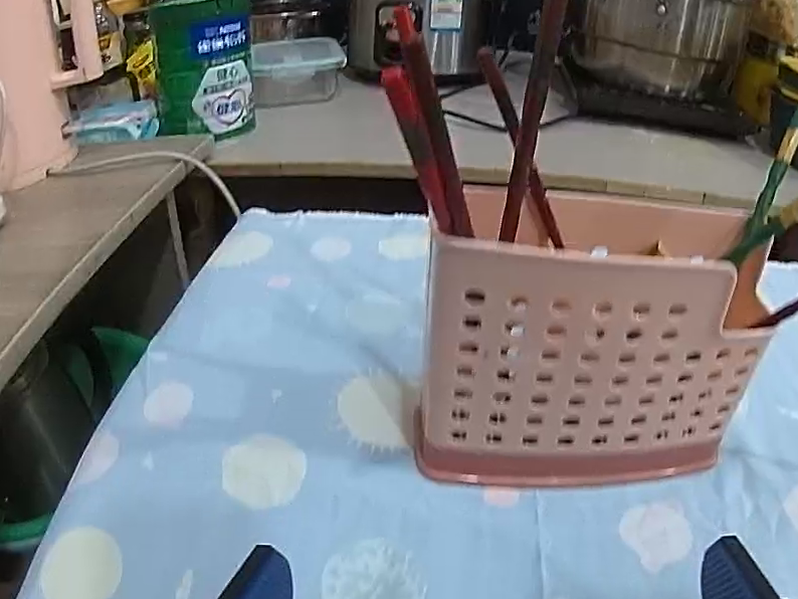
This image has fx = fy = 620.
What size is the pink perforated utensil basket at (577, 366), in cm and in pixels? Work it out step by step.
Real size ≈ 16.0 cm
Edges: (585, 484), (609, 196)
Size in pixels = √((609 - 585)² + (484 - 196)²) = 289 px
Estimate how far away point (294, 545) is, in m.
0.295
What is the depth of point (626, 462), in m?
0.347
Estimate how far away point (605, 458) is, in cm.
34.1
